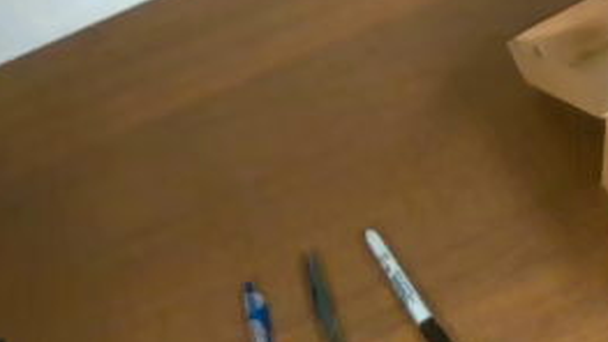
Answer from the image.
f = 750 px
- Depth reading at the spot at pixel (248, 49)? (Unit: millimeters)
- The depth of the spot at pixel (248, 49) is 721 millimetres.
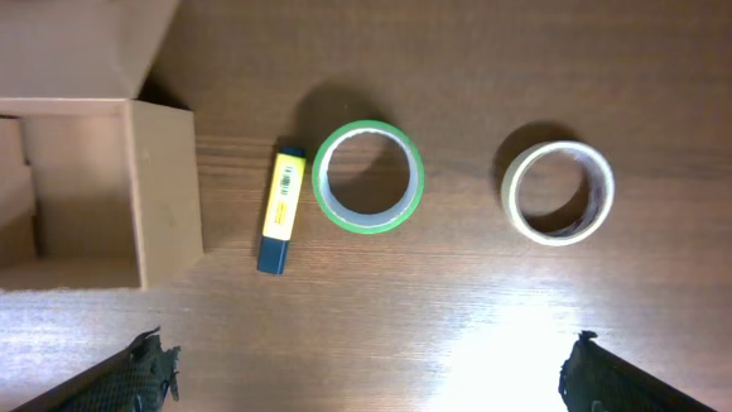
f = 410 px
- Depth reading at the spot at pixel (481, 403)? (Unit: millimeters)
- The depth of the spot at pixel (481, 403) is 412 millimetres.
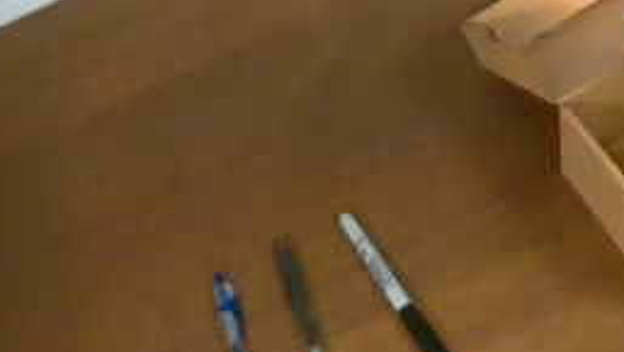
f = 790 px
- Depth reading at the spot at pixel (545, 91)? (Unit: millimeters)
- The depth of the spot at pixel (545, 91) is 502 millimetres.
